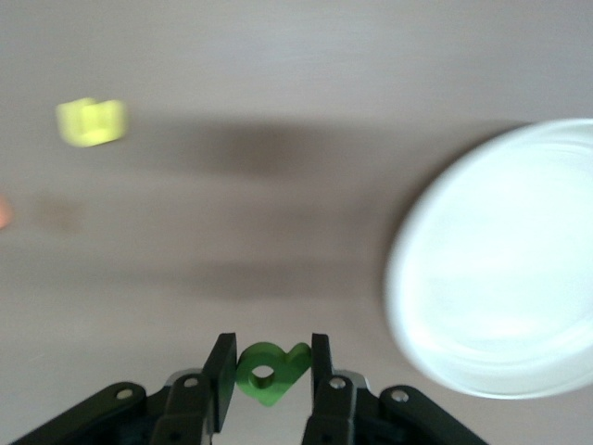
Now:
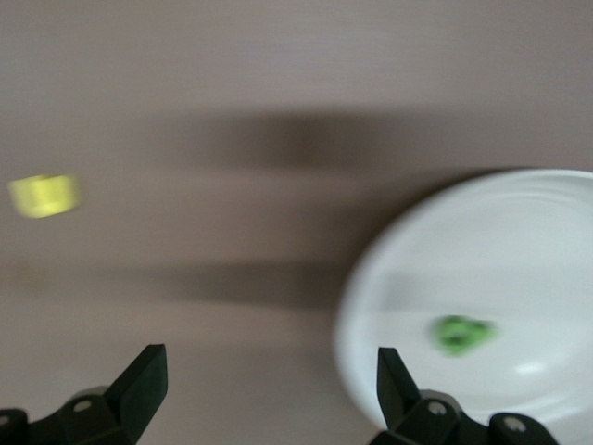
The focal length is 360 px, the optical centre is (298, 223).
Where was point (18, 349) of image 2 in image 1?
[32, 296]
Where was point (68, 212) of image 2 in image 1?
[112, 143]
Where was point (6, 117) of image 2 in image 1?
[56, 32]
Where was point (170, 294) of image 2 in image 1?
[214, 236]
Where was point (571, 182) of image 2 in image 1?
out of view
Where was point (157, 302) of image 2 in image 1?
[199, 245]
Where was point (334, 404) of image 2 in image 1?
[363, 353]
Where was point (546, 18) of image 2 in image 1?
out of view
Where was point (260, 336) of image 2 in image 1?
[301, 282]
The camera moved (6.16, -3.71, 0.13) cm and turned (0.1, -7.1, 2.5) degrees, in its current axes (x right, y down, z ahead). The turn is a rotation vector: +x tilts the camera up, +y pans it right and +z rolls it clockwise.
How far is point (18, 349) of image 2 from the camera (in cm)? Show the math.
Same point in image 1: (32, 296)
Lens distortion: small
Without the rotation = (32, 296) rotated by (-0.1, 7.1, -2.5) degrees = (98, 301)
Parallax in x = 98 − 18 = 80 px
Pixels from centre = 98 − 298 = -200 px
Depth = (focal length × move right − pixels from centre × move ahead) ÷ parallax = (360 × 6.16 − (-200) × 0.13) ÷ 80 = (2217.6 − (-26)) ÷ 80 = 2243.6 ÷ 80 = 28.0 cm
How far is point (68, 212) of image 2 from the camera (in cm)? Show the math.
Same point in image 1: (112, 143)
Lens distortion: small
Without the rotation = (112, 143) rotated by (-0.1, 7.1, -2.5) degrees = (162, 155)
Parallax in x = 162 − 68 = 94 px
Pixels from centre = 162 − 298 = -136 px
Depth = (focal length × move right − pixels from centre × move ahead) ÷ parallax = (360 × 6.16 − (-136) × 0.13) ÷ 94 = (2217.6 − (-17.68)) ÷ 94 = 2235.28 ÷ 94 = 23.8 cm
